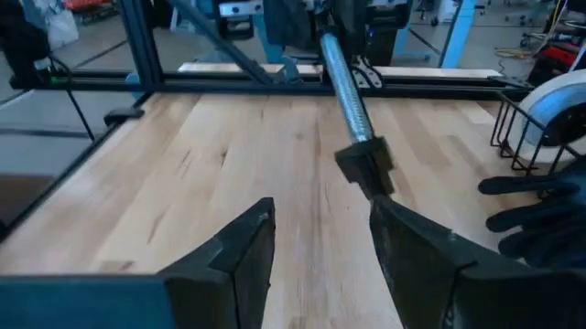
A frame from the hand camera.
nearer to lens (point column 152, row 152 / point column 167, row 76) = Point column 152, row 152.
point column 226, row 190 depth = 353 mm.
point column 146, row 168 camera range = 384 mm.
distance from point column 330, row 231 to point column 412, row 241 = 233 mm.
point column 152, row 152 distance from point column 167, row 76 = 261 mm.
